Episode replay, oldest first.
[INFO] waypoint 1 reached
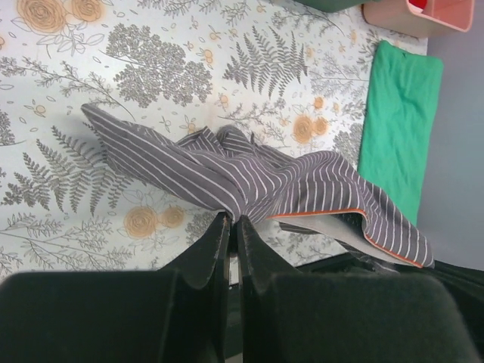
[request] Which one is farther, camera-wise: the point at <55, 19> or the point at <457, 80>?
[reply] The point at <457, 80>.
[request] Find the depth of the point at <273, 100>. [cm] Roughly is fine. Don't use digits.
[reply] Forty-four centimetres.
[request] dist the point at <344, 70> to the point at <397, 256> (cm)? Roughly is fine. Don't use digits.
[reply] Thirty-seven centimetres.
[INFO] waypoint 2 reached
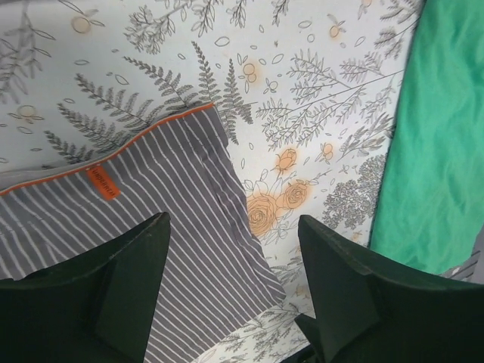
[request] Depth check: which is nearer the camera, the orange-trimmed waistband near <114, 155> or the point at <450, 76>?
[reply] The orange-trimmed waistband near <114, 155>.
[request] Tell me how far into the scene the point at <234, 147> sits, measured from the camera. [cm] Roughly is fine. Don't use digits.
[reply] Twenty-three centimetres.
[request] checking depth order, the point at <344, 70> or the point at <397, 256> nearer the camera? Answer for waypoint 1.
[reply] The point at <397, 256>.
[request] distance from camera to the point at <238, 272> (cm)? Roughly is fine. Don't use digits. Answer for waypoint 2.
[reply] Twenty-eight centimetres.
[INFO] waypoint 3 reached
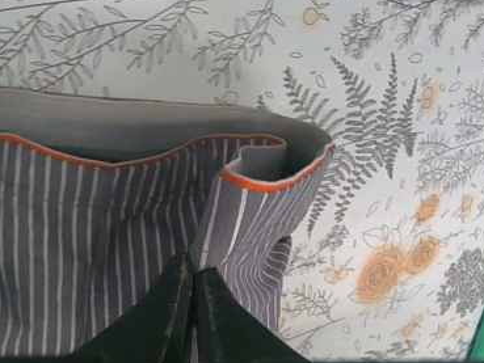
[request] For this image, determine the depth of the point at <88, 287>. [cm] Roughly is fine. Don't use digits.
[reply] Twenty-two centimetres.
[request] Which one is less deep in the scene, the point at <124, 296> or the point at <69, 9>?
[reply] The point at <69, 9>.
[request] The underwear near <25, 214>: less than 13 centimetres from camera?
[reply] No.
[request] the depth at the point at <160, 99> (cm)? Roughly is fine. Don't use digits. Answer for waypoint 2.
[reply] Nineteen centimetres.
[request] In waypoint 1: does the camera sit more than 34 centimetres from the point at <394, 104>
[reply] Yes.
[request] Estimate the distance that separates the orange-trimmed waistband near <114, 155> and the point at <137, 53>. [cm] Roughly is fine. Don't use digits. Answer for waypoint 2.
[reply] Six centimetres.
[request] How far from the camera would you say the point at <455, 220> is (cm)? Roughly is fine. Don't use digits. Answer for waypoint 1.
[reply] Sixty-seven centimetres.
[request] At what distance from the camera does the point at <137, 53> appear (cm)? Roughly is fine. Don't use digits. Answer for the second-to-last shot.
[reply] Seventeen centimetres.
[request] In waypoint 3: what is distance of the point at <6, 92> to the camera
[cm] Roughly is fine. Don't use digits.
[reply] Eighteen centimetres.
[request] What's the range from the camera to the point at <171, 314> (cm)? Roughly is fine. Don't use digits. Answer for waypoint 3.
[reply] Ten centimetres.
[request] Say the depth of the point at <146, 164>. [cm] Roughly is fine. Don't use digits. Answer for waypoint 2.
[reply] Nineteen centimetres.
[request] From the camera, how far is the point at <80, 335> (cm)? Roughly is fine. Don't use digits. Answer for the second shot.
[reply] Seven centimetres.
